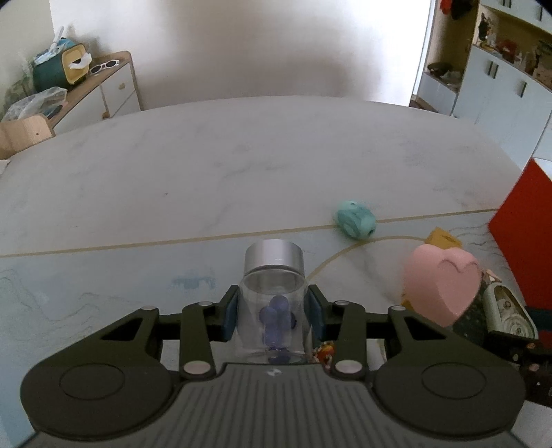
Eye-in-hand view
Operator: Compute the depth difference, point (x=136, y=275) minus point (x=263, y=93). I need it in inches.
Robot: -31.7 inches
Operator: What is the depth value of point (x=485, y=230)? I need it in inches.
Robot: 9.3 inches
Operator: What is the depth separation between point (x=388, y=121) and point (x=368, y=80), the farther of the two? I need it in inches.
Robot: 24.0 inches
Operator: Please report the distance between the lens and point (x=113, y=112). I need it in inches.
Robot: 26.6 inches
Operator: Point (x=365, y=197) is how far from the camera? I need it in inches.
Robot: 10.2 inches
